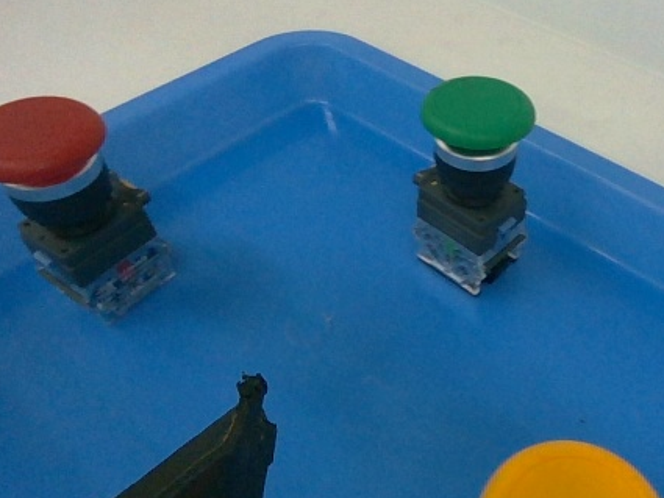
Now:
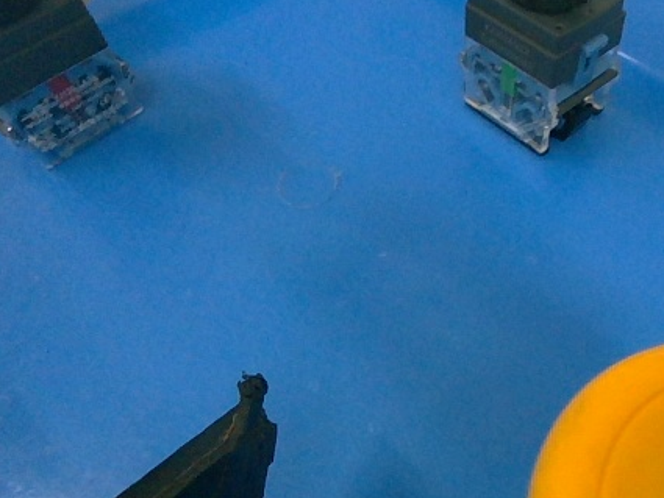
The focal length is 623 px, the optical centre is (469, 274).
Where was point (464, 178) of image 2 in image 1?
[421, 316]
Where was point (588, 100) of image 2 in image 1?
[507, 254]
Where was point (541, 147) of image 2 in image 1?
[475, 291]
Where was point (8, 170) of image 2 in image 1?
[77, 327]
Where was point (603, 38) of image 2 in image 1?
[512, 220]
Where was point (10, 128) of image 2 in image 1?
[88, 301]
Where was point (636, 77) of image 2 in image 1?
[540, 231]
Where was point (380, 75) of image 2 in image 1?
[353, 236]
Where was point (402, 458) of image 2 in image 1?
out of view
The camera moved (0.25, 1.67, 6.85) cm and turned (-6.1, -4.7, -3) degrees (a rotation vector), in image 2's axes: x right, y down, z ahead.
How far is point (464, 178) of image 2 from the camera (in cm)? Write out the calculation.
In image 1: (421, 316)
Lens distortion: small
With the camera's turn undone = (421, 316) rotated by (6.1, 4.7, 3) degrees = (472, 248)
Disparity in y = 248 - 178 = 70 px
Pixels from centre = 248 - 274 = -26 px
Depth = (focal length * move down - pixels from centre * move ahead) / disparity = (623 * 1.67 - (-26) * 6.85) / 70 = (1040.41 - (-178.1)) / 70 = 1218.51 / 70 = 17.4 cm
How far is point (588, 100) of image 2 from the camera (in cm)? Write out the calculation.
In image 1: (507, 254)
Lens distortion: small
With the camera's turn undone = (507, 254) rotated by (6.1, 4.7, 3) degrees = (562, 190)
Disparity in y = 190 - 100 = 90 px
Pixels from centre = 190 - 274 = -84 px
Depth = (focal length * move down - pixels from centre * move ahead) / disparity = (623 * 1.67 - (-84) * 6.85) / 90 = (1040.41 - (-575.4)) / 90 = 1615.81 / 90 = 18.0 cm
